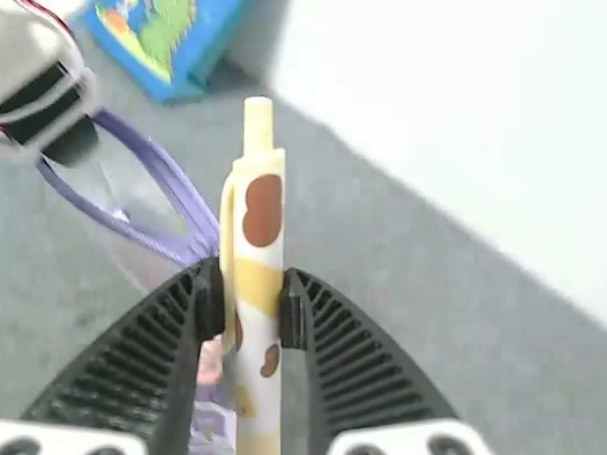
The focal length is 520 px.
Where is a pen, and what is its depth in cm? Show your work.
Location: (255, 236)
Edges: (224, 276), (282, 276)
Apparent size = 282 - 224 = 58 px
Physical size ≈ 1.3 cm
Depth = focal length × physical size / apparent size = 520 × 1.3 / 58 = 11.7 cm
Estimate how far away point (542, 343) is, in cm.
46.4
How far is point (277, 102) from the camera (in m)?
0.66
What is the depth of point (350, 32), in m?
0.57
